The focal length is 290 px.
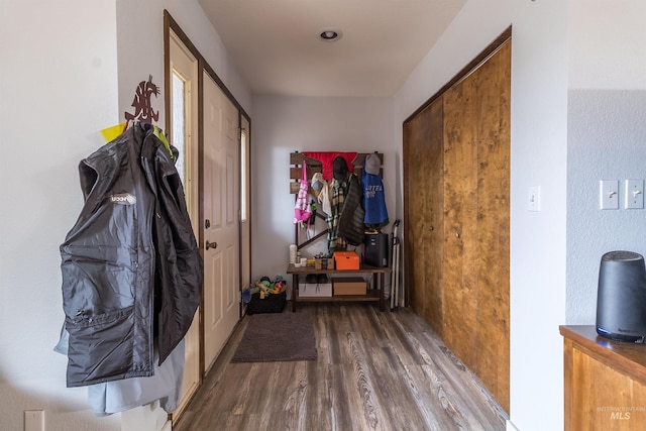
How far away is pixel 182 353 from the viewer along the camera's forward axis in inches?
47.3

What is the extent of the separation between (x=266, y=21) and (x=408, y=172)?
2.00 meters

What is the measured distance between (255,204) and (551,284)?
2.95 meters

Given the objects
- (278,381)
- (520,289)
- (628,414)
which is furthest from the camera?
(278,381)

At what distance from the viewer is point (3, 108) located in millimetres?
1073

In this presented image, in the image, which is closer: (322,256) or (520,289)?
(520,289)

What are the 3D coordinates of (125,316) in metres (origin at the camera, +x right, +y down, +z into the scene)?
(-0.61, 0.31, 0.89)

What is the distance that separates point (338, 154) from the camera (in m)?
3.42

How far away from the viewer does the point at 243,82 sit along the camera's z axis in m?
3.07

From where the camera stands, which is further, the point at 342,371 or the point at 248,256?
the point at 248,256

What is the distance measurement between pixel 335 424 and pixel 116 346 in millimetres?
1211

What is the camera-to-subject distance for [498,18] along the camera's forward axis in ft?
5.25

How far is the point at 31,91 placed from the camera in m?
1.09

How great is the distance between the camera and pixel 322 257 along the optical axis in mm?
3268

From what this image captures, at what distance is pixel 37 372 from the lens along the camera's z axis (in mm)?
1101

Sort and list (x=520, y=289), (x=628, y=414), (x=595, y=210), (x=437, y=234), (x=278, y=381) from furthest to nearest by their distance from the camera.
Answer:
(x=437, y=234)
(x=278, y=381)
(x=520, y=289)
(x=595, y=210)
(x=628, y=414)

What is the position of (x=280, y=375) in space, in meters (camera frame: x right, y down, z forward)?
(-0.30, 1.11, 2.00)

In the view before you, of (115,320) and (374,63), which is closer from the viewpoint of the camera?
(115,320)

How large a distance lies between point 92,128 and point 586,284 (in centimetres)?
202

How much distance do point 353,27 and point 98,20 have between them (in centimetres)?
163

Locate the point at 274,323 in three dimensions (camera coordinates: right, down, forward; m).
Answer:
(-0.48, 1.06, 2.85)

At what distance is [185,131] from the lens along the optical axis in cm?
179

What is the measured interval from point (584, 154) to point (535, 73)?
458 millimetres
